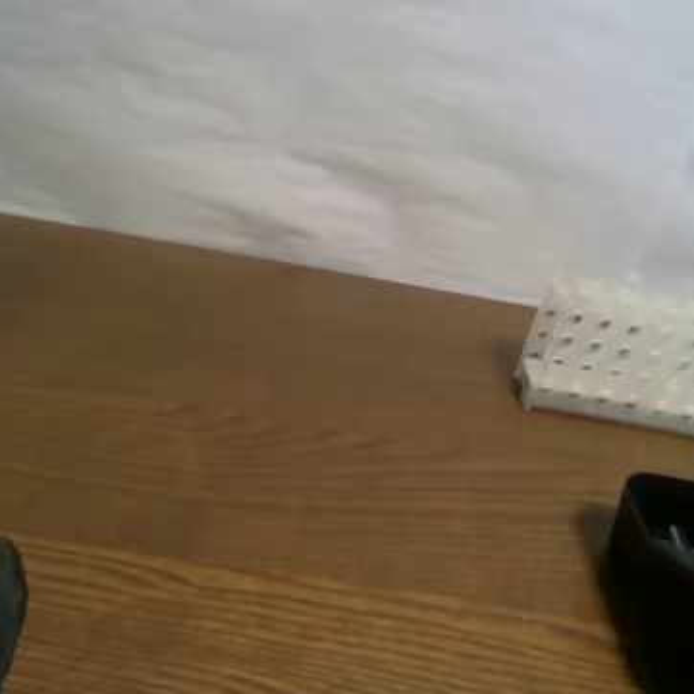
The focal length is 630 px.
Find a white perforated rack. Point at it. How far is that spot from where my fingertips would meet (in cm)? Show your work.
Where the fingertips would meet: pixel (325, 579), depth ~ 9.6 cm
White perforated rack: pixel (642, 357), depth ~ 46.1 cm
Forward = object depth - fingertip depth = 46.1 - 9.6 = 36.5 cm
Right of the fingertips ~ 23.6 cm
Down from the fingertips ~ -2.9 cm
Straight-line distance = sqrt(forward**2 + right**2 + down**2) = sqrt(36.5**2 + 23.6**2 + (-2.9)**2) = 43.6 cm
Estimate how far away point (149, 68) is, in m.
0.558
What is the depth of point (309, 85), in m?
0.558
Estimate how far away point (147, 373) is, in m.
0.439
